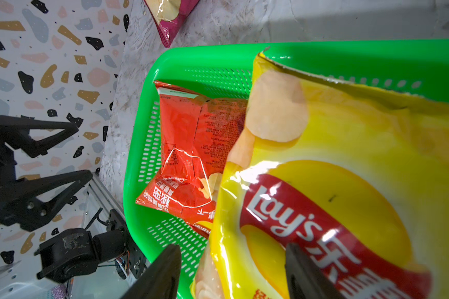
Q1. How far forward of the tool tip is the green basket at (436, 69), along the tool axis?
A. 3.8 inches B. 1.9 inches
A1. B

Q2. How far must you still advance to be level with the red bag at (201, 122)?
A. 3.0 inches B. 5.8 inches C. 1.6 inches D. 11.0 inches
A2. B

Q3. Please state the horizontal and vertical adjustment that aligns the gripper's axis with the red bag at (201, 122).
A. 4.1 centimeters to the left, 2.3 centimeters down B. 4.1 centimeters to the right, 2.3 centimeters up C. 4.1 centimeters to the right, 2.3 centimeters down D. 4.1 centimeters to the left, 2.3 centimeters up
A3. D

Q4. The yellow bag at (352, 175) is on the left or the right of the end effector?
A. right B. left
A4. A

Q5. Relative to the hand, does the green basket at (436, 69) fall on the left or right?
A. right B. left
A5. A

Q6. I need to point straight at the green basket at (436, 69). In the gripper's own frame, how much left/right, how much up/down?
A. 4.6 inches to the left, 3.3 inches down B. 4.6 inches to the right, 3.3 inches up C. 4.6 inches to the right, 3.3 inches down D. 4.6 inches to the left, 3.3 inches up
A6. B

